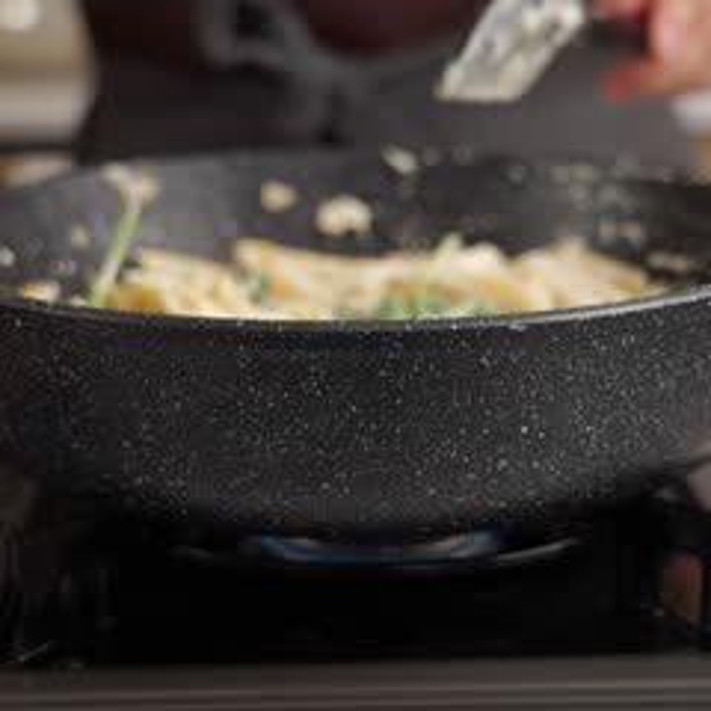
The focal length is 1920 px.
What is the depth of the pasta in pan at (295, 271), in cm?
92.3
